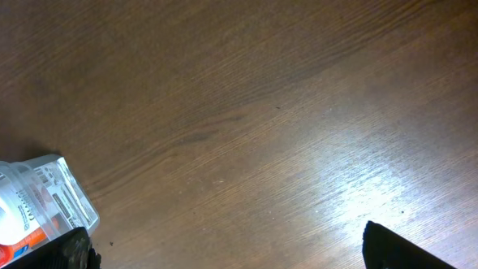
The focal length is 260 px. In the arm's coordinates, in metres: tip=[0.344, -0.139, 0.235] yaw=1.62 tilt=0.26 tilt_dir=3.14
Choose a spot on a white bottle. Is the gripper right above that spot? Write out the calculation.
White bottle: at (1, 220)
Going straight down, the gripper lands at: (214, 141)
Error right in the picture ≈ -0.200 m
Error up in the picture ≈ -0.059 m
Picture right, in the arm's axes = (cos(yaw), sin(yaw)) = (cos(1.62), sin(1.62)) = (-0.049, 0.999)
Picture up, in the arm's axes = (-sin(yaw), cos(yaw)) = (-0.999, -0.049)
Move = error right × picture right + error up × picture up = -0.200 × (-0.049, 0.999) + (-0.059) × (-0.999, -0.049) = (0.069, -0.197) m
Target = tip + move = (0.344, -0.139) + (0.069, -0.197) = (0.413, -0.336) m
Distance to move = √(0.069² + (-0.197)²) = 0.209 m
Lined up (within 0.02 m)? 0.209 ≥ 0.02, so no
